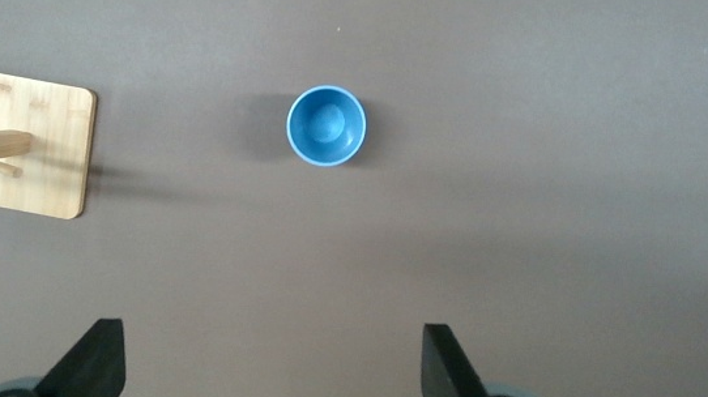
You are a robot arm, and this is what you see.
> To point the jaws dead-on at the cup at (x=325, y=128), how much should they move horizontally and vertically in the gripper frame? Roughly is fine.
right: 3 centimetres / up: 6 centimetres
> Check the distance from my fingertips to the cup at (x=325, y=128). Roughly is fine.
44 centimetres
